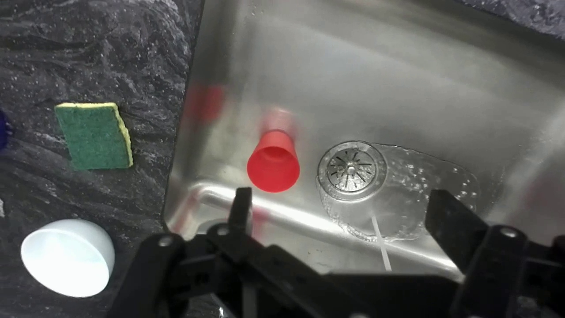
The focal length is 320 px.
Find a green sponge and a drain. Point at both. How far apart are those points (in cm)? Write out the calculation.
Green sponge: pixel (95, 130), depth ≈ 37.6 cm
Drain: pixel (352, 167), depth ≈ 56.8 cm
Offset in the image plane ≈ 34.2 cm
Depth offset = 56.8 − 37.6 = 19.2 cm
Total distance = √(offset in the image plane² + depth offset²) = √(34.2² + 19.2²) = 39.2 cm
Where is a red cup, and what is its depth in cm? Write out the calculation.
Pixel: (273, 166)
Edges: (254, 150), (298, 176)
Size in pixels = √((298 − 254)² + (176 − 150)²) = 51 px
Real size ≈ 7.4 cm
Distance = focal length × real size ÷ size in pixels = 320 × 7.4 ÷ 51 = 46.4 cm
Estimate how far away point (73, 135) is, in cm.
37.9
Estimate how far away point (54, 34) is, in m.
0.348
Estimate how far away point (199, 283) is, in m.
0.114
